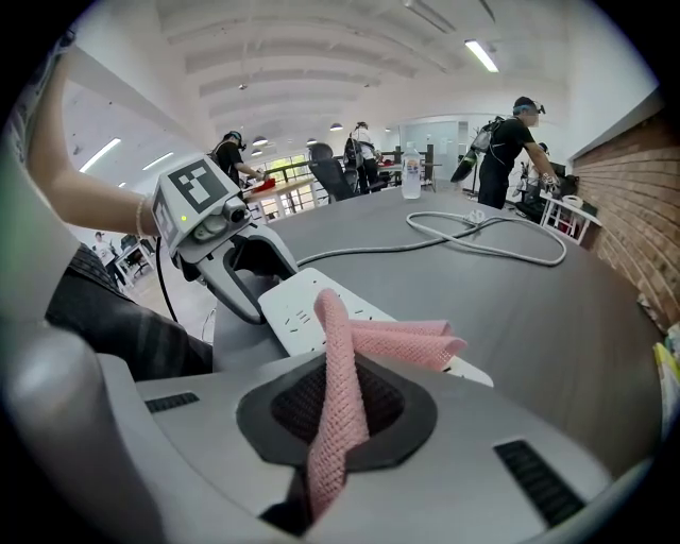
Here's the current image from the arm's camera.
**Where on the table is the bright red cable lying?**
The cable is grey-white rather than red, and it lies looped across the far part of the table.

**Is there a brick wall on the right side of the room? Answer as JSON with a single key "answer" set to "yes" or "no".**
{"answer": "yes"}

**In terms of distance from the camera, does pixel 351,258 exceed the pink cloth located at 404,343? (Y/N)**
Y.

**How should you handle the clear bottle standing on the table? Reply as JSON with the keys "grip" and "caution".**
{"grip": "close the jaws gently around the middle of the bottle", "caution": "keep it upright and avoid squeezing hard, as it may hold liquid"}

